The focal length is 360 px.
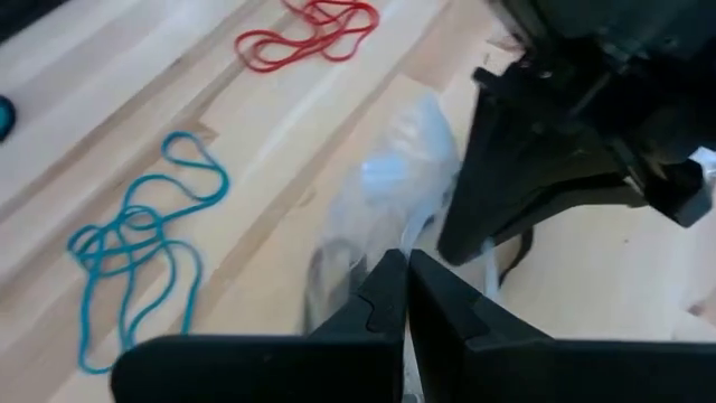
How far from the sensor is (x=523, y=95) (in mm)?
123

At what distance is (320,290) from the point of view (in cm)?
23.8

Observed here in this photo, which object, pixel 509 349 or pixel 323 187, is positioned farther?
pixel 323 187

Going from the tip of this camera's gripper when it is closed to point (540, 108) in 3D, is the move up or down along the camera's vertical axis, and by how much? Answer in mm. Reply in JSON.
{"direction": "up", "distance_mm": 51}

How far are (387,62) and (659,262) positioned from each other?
0.873 feet

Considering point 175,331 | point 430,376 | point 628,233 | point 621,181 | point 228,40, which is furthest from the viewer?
point 228,40

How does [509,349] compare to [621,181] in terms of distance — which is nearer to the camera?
[509,349]

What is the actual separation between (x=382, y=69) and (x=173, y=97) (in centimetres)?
18.2

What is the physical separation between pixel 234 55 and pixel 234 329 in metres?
0.240

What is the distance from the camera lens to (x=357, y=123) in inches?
11.82

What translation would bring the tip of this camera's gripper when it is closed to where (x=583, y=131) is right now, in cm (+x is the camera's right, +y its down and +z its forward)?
(6.2, -4.3, 0.8)

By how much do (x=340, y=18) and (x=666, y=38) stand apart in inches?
11.90

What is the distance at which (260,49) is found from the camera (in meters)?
0.332

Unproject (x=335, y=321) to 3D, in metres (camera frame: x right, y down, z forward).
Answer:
(-0.005, 0.020, 0.063)

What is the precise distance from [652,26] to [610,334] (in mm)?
203

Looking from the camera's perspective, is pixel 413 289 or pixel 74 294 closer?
pixel 413 289

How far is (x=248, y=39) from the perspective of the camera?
1.108ft

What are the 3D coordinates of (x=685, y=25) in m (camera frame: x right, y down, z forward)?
(0.094, -0.052, 0.104)

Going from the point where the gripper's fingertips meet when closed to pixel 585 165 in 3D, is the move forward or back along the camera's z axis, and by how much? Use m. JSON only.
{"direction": "forward", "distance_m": 0.020}

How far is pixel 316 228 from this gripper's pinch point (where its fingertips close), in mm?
156

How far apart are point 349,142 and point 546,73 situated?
0.186 meters

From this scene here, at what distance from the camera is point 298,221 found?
0.261 metres

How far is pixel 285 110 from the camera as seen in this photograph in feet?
0.996

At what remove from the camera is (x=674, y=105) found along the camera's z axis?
0.378ft

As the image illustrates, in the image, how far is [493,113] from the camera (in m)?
0.146

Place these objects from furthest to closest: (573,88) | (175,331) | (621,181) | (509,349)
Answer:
(175,331) → (621,181) → (573,88) → (509,349)

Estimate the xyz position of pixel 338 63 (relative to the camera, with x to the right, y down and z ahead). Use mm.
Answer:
(-21, -128, 328)
